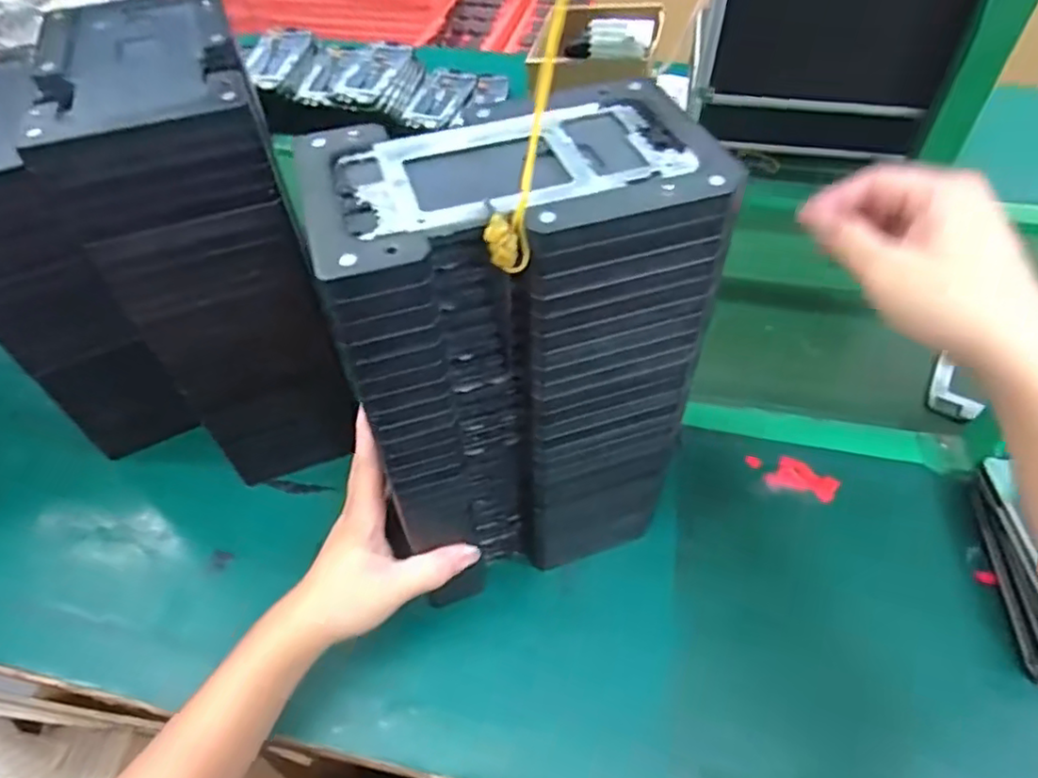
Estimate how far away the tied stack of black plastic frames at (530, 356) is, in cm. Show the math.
Opposite edges: (552, 97), (549, 568)
Physical size ≈ 29.4 cm
Size in the image = √((552 - 549)² + (568 - 97)²) = 471 px
Focal length ≈ 640 px
Depth = focal length × physical size / size in the image = 640 × 29.4 / 471 = 39.9 cm
